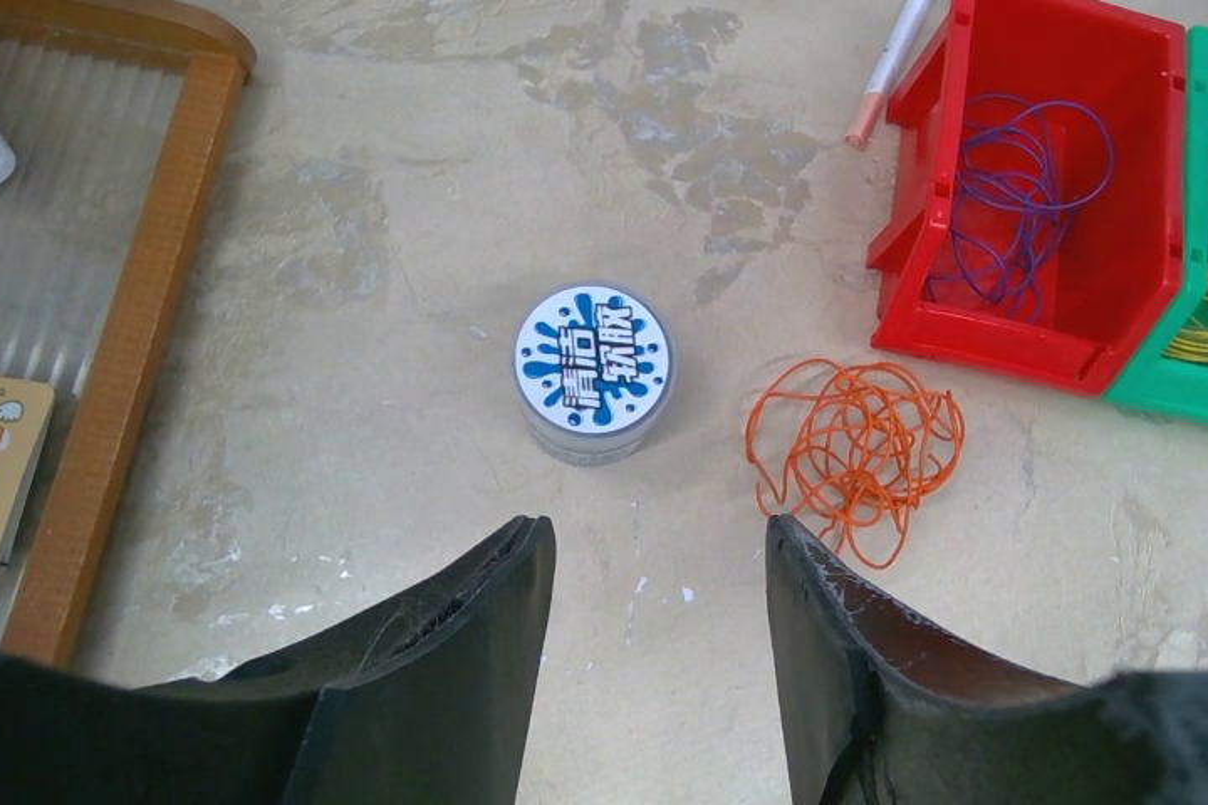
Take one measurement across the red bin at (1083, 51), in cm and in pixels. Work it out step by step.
Physical span: about 13.1 cm
Edge pixels: (898, 172), (1181, 209)
Apparent span = sqrt((1181 - 898)^2 + (209 - 172)^2) = 285 px
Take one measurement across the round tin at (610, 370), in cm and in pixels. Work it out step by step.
Physical span: about 5.9 cm
Edge pixels: (518, 389), (671, 358)
Apparent span = sqrt((671 - 518)^2 + (389 - 358)^2) = 156 px
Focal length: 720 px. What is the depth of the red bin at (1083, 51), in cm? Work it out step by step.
Depth = focal length * physical span / apparent span = 720 * 13.1 / 285 = 33.1 cm
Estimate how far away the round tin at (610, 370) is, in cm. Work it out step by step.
Depth = focal length * physical span / apparent span = 720 * 5.9 / 156 = 27.2 cm
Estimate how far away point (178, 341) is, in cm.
31.8
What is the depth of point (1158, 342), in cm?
33.2
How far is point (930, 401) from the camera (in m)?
0.370
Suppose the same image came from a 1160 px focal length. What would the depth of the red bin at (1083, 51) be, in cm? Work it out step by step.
Depth = focal length * physical span / apparent span = 1160 * 13.1 / 285 = 53.3 cm
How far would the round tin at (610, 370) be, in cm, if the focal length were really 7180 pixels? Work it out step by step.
Depth = focal length * physical span / apparent span = 7180 * 5.9 / 156 = 271.6 cm
